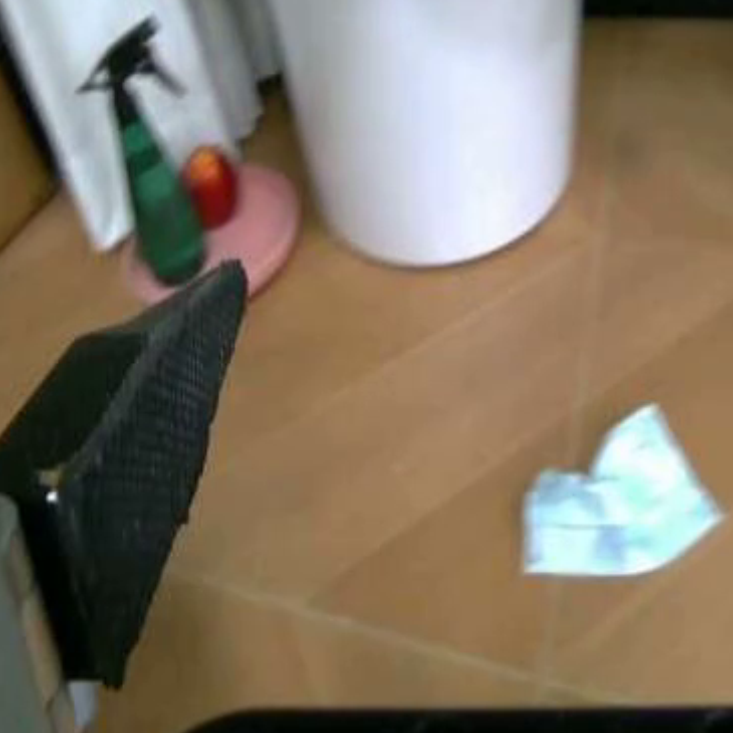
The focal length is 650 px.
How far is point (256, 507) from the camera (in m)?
0.600
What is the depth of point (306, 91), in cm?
71.6
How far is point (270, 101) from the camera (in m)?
1.034
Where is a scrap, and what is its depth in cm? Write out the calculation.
Pixel: (621, 501)
Edge pixels: (525, 566), (690, 463)
Size in the image = sqrt((690 - 525)^2 + (566 - 463)^2) = 195 px
Physical size ≈ 16.2 cm
Depth = focal length * physical size / size in the image = 650 * 16.2 / 195 = 54.0 cm
